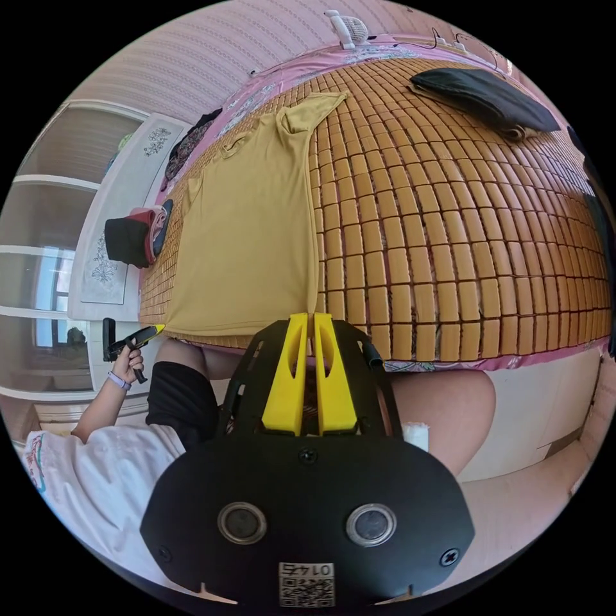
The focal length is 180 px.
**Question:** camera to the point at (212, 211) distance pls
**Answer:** 35.3 centimetres

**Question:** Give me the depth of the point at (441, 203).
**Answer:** 13.6 centimetres

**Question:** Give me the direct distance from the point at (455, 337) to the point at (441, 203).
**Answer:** 13.7 centimetres

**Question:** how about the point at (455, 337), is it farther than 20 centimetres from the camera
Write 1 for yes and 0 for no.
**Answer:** 0

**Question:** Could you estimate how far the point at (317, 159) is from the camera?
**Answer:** 21.2 centimetres

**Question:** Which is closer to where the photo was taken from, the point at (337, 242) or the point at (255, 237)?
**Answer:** The point at (337, 242)

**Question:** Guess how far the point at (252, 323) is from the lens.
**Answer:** 25.5 centimetres

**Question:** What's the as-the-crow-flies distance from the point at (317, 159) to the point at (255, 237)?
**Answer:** 15.7 centimetres

